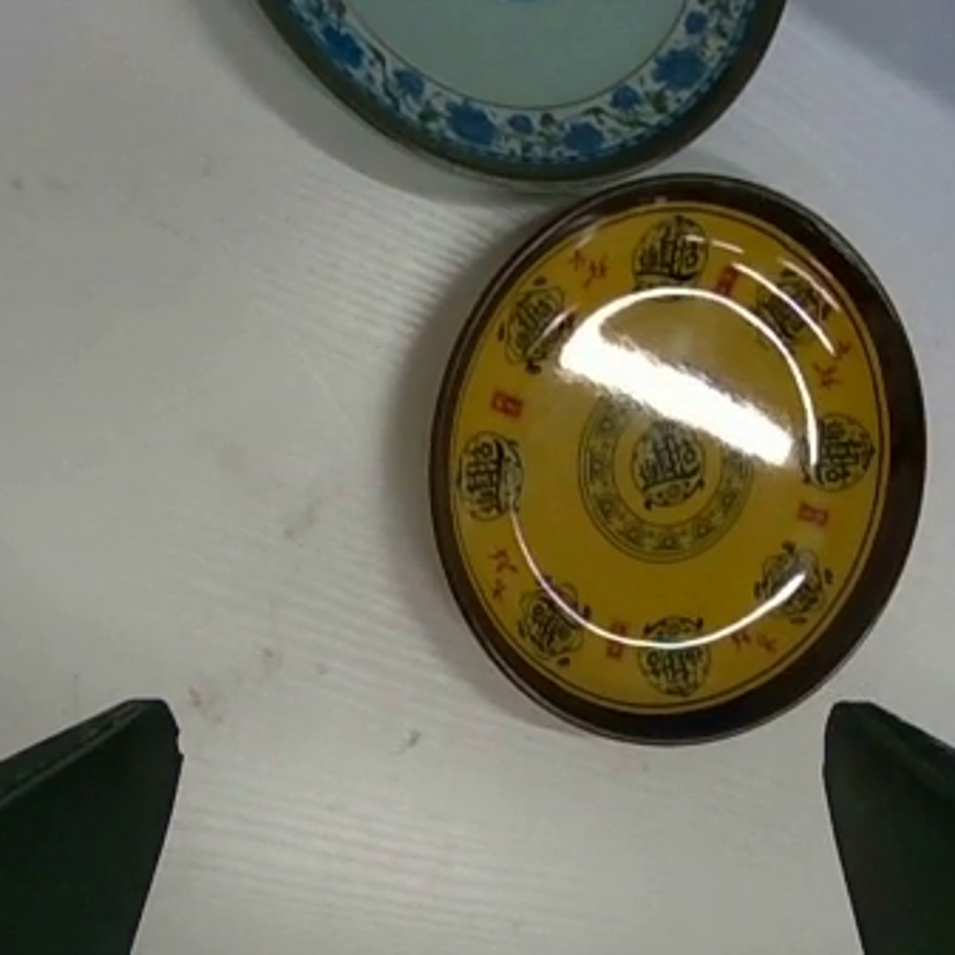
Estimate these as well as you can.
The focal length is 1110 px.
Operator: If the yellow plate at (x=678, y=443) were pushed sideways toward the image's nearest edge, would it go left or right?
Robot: right
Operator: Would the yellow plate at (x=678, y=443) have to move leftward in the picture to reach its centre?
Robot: yes
